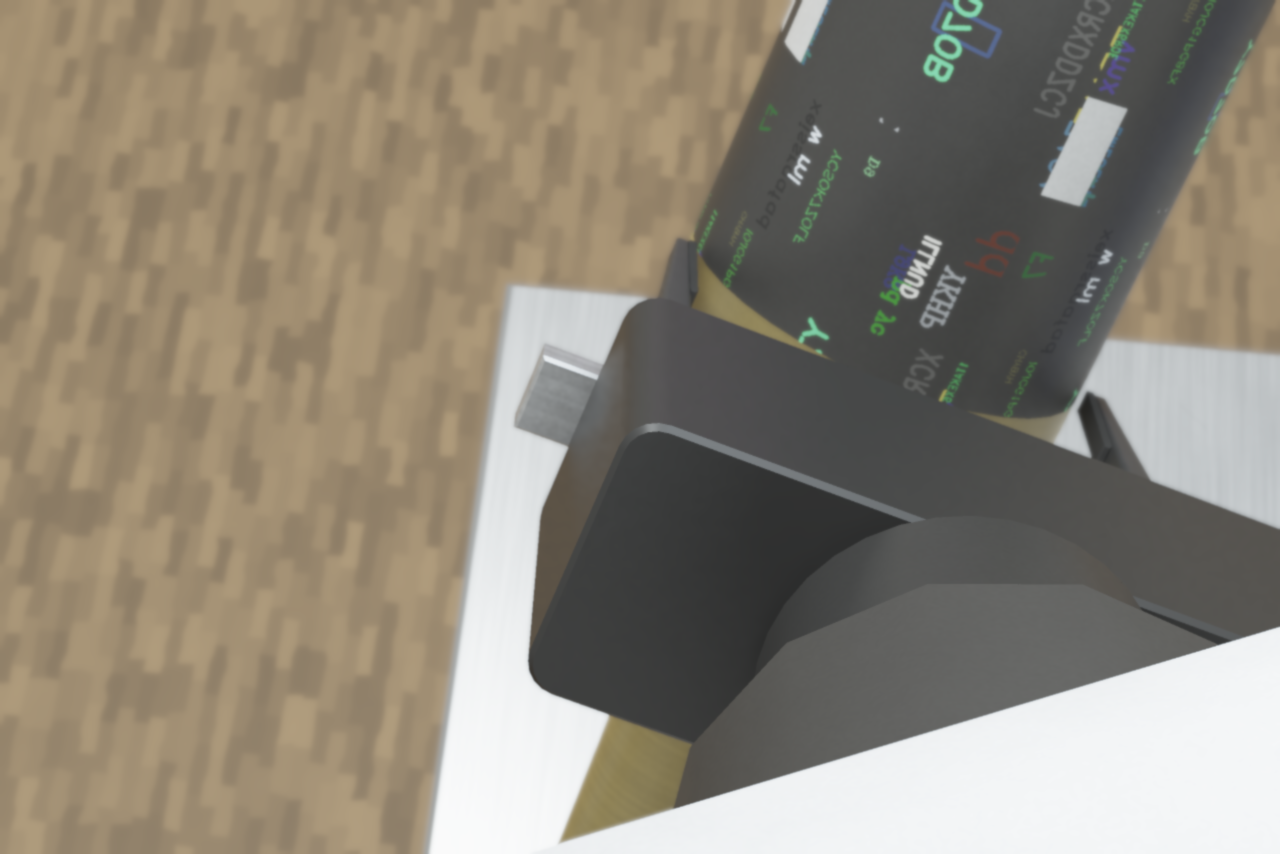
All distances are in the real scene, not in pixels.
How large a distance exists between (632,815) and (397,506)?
1092 millimetres

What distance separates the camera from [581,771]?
2.355 ft

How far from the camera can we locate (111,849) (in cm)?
155.4

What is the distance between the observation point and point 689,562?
40.9 centimetres

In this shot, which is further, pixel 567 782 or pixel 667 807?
pixel 567 782

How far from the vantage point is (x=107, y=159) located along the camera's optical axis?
1.772 m

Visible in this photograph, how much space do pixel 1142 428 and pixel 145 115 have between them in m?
1.121

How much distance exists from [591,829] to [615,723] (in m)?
0.022

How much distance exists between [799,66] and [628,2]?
1.338 m

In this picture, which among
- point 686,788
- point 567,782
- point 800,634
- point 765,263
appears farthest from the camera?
point 567,782

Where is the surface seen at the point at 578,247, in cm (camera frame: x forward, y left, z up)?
(174.4, 3.6, 10.4)

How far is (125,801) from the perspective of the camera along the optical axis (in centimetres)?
156.8

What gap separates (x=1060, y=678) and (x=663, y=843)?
0.060m

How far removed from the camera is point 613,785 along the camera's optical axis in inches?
22.65

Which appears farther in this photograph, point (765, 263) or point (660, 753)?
point (660, 753)

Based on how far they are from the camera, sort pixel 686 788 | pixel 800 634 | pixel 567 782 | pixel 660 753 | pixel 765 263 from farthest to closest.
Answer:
pixel 567 782 → pixel 660 753 → pixel 765 263 → pixel 800 634 → pixel 686 788

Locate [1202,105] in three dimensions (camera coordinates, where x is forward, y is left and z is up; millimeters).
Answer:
(504, -94, 54)

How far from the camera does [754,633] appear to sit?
413mm

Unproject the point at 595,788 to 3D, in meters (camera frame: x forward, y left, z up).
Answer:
(0.580, 0.009, -0.070)

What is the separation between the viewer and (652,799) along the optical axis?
571 millimetres

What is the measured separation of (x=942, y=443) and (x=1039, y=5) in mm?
89

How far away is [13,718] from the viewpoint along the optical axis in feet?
5.219
